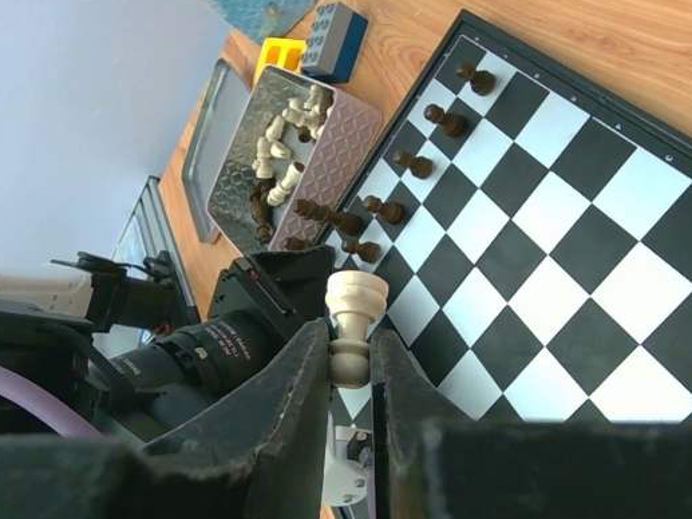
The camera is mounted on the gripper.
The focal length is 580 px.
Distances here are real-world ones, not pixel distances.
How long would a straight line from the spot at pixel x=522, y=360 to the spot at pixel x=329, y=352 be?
0.198m
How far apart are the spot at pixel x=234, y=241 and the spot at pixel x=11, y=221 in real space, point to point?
0.565m
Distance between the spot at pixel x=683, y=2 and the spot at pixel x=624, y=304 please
0.174m
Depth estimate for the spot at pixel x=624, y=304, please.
0.269m
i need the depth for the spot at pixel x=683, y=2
0.305m
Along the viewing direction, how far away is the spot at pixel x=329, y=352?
0.138m
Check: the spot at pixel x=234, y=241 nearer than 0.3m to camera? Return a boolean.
false
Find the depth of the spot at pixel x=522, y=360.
0.306m
